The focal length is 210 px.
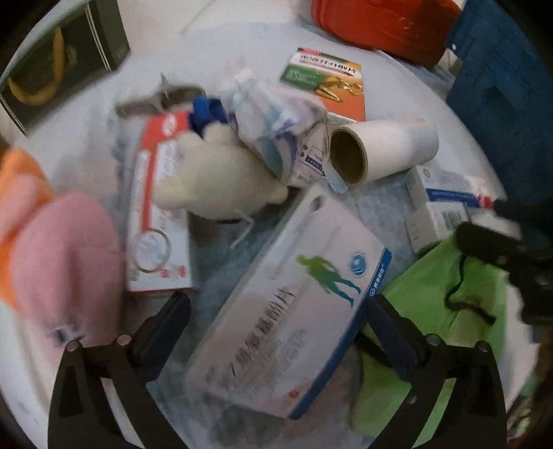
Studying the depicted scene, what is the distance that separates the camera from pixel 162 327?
0.268 feet

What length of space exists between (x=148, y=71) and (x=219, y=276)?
0.345 meters

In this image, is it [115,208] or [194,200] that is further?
[115,208]

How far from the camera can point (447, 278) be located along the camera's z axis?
132 millimetres

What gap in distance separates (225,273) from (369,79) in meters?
0.348

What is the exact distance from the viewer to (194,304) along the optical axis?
0.446 ft

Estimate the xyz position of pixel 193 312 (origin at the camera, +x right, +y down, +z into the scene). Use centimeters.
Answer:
(-5.7, 5.5, 13.4)

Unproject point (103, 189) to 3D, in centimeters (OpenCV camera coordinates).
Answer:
(-16.7, -4.3, 15.4)

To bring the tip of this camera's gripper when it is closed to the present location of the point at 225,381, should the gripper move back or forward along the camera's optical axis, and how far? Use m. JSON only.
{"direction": "back", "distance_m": 0.035}

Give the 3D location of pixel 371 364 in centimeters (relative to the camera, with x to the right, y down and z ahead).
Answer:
(6.9, 9.4, 11.9)

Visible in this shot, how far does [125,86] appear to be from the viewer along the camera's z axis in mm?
208

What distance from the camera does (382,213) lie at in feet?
0.564

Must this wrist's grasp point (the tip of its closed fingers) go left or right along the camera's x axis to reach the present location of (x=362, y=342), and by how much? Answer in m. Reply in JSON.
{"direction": "right", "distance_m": 0.062}

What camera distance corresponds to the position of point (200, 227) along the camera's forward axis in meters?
0.153

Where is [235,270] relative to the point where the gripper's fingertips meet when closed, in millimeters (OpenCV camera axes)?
(-27, -9, 16)

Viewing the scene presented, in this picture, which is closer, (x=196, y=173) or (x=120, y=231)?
(x=196, y=173)

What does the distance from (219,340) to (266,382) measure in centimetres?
3.7

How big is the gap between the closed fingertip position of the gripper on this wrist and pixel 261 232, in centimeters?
4.4

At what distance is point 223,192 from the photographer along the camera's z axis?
118 millimetres

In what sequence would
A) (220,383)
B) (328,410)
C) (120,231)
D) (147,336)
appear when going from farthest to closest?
(120,231), (328,410), (220,383), (147,336)

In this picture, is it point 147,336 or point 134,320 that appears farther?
point 134,320

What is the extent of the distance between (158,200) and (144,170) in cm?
5.7

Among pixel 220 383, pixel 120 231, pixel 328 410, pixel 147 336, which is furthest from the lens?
pixel 120 231

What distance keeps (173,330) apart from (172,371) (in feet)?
0.204

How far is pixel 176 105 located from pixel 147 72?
0.160 meters

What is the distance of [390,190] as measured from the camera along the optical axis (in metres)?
0.181

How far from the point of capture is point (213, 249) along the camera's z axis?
0.149 meters
